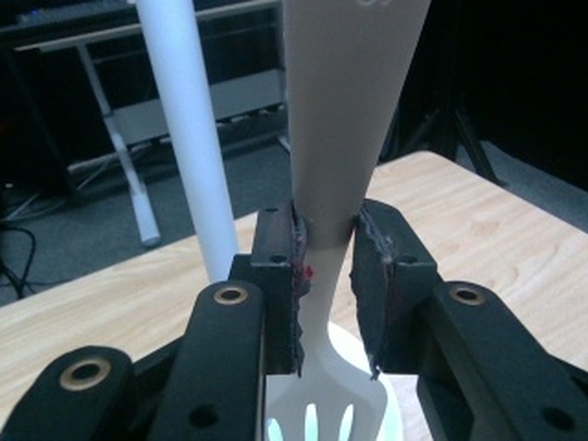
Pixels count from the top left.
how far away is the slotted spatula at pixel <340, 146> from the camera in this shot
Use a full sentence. From the lens, the slotted spatula at pixel <340, 146> is about 7.3 cm away.
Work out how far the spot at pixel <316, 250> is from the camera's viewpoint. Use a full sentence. Looking through the camera, the spot at pixel <316, 250> is about 10.4 cm away.
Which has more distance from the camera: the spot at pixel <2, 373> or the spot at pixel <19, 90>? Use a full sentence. Of the spot at pixel <19, 90> and the spot at pixel <2, 373>, the one farther from the camera is the spot at pixel <19, 90>.
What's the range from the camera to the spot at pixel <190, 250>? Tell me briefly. The spot at pixel <190, 250> sits 47.7 cm from the camera.
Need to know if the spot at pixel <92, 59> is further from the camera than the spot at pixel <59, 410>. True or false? True.
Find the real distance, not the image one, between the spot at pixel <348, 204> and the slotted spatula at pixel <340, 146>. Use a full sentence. The segment joining the spot at pixel <348, 204> and the slotted spatula at pixel <340, 146> has a length of 2.0 cm.
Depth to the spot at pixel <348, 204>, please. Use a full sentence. The camera sees the spot at pixel <348, 204> at a depth of 8.9 cm.
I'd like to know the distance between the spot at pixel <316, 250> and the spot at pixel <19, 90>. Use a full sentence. The distance of the spot at pixel <316, 250> from the spot at pixel <19, 90> is about 167.0 cm.
